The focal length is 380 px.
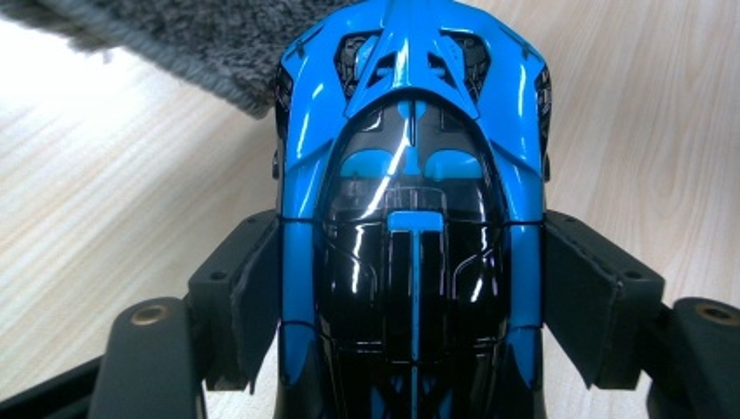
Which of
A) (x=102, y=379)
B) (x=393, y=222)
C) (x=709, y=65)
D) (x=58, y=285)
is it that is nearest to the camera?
(x=102, y=379)

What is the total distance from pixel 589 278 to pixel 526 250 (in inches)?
0.54

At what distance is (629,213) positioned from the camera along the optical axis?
19.6 cm

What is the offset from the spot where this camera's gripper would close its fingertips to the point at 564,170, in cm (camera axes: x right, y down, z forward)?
(9.6, -2.8, 9.2)

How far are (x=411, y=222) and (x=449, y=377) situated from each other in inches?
1.17

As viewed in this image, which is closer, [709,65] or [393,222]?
[393,222]

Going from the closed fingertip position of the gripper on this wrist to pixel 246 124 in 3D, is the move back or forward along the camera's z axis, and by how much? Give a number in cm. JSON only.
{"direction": "forward", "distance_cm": 8.3}

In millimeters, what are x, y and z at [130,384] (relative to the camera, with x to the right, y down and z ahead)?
(-30, 22, 48)

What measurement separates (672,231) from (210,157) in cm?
23.8

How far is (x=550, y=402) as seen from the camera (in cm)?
14.8

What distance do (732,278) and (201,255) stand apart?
252 mm

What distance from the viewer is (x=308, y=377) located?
0.244 ft

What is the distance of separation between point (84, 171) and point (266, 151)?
8.2 centimetres

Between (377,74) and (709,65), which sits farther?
(709,65)

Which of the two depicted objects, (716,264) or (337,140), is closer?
(337,140)

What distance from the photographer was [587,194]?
19.9 centimetres

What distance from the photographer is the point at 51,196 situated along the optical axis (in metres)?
0.166

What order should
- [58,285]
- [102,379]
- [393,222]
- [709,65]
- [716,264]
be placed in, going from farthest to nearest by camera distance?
1. [709,65]
2. [716,264]
3. [58,285]
4. [393,222]
5. [102,379]

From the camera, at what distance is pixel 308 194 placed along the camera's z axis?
0.079 m

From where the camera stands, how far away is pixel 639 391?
0.152 metres

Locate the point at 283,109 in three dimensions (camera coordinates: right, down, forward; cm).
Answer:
(-1.8, -2.2, 8.2)

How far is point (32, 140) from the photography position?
0.177 m

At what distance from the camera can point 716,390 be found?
1.70 inches

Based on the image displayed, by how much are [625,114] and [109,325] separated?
0.291m

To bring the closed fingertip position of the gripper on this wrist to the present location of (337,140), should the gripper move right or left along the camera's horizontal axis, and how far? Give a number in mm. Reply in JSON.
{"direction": "left", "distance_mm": 17}

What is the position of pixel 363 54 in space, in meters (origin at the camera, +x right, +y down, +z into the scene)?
(-0.001, -0.033, 0.082)

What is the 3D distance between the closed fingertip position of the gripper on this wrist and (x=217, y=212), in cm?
9.8
